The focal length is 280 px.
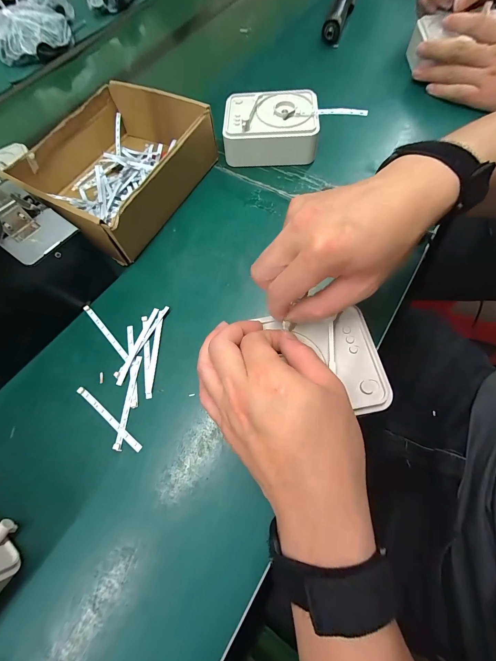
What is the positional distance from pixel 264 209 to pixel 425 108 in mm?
316

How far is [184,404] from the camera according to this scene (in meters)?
0.269

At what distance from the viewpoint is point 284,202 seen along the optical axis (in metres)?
0.356

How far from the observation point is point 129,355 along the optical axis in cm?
28.9

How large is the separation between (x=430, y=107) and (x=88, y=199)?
0.524 metres

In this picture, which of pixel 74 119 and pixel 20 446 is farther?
pixel 74 119

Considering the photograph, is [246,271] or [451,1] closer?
[246,271]

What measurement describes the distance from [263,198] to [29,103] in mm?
654

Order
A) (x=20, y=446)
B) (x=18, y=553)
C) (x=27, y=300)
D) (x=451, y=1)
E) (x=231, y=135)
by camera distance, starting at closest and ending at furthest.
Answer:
(x=18, y=553), (x=20, y=446), (x=27, y=300), (x=231, y=135), (x=451, y=1)

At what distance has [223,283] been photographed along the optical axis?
1.038ft

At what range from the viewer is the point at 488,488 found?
295mm

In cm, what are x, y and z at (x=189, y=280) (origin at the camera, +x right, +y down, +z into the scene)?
(-6.8, -5.9, 31.8)

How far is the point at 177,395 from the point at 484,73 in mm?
578

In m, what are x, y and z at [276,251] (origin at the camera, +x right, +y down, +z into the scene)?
(0.020, -0.056, 0.192)

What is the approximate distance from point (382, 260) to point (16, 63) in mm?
897

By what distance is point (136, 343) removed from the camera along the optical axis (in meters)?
0.292

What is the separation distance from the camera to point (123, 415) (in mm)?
267

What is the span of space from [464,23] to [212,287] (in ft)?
1.619

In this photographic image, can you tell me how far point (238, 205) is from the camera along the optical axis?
14.26 inches

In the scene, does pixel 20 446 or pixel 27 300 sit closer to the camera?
pixel 20 446

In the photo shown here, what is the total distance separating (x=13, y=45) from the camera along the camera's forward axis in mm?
559

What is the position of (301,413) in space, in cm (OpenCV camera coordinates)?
(3.0, 4.7, 15.9)

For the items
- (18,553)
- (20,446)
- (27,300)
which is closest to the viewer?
(18,553)
